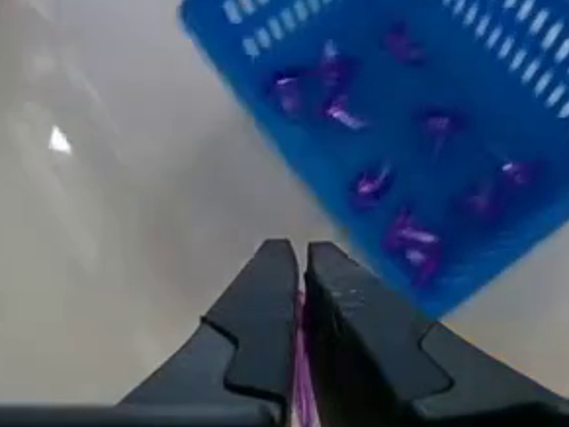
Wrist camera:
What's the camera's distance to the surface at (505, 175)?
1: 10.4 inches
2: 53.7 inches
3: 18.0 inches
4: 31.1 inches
1
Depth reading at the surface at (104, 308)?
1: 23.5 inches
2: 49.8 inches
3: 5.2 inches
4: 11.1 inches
4
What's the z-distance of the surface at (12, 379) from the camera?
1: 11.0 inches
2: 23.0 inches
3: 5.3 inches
1
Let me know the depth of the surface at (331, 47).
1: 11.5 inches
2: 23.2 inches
1
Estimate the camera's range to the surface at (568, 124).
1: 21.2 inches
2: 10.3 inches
2
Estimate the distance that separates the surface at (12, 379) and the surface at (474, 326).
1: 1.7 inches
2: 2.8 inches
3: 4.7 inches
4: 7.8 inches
4
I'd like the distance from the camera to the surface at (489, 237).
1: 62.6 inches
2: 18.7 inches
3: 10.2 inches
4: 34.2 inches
3
